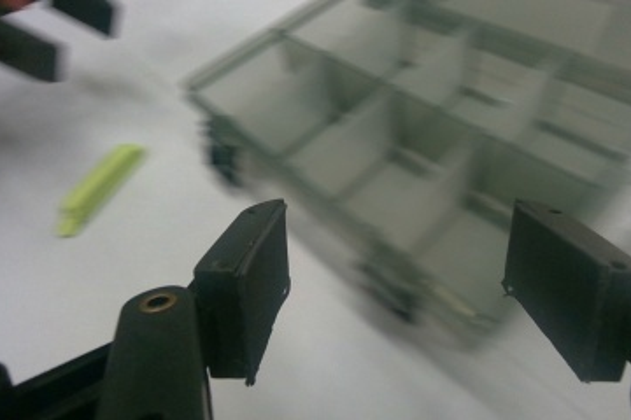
From where the picture was taken, the strip located at (100, 186) is about 22 cm away.
The real-world length of the strip located at (100, 186) comes to approximately 7 cm.
